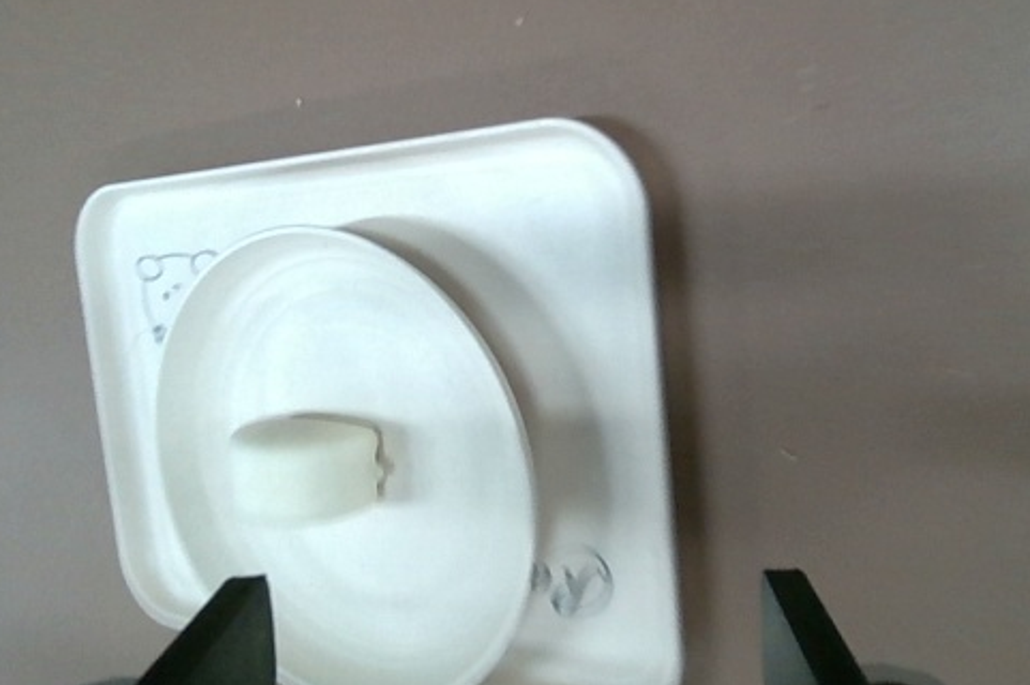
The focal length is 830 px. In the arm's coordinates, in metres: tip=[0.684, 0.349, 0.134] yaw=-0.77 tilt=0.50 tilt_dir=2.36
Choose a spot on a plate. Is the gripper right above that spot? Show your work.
Plate: pixel (307, 324)
Going straight down, the gripper lands at: (732, 417)
Gap right in the picture ≈ -0.189 m
Gap up in the picture ≈ 0.021 m
Picture right, in the arm's axes = (cos(yaw), sin(yaw)) = (cos(-0.77), sin(-0.77)) = (0.718, -0.696)
Picture up, in the arm's axes = (-sin(yaw), cos(yaw)) = (0.696, 0.718)
Move = gap right × picture right + gap up × picture up = -0.189 × (0.718, -0.696) + 0.021 × (0.696, 0.718) = (-0.121, 0.147) m
New position = tip + move = (0.684, 0.349) + (-0.121, 0.147) = (0.563, 0.496) m
Length of the move = √((-0.121)² + 0.147²) = 0.190 m
Lined up (within 0.02 m)? 0.190 ≥ 0.02, so no
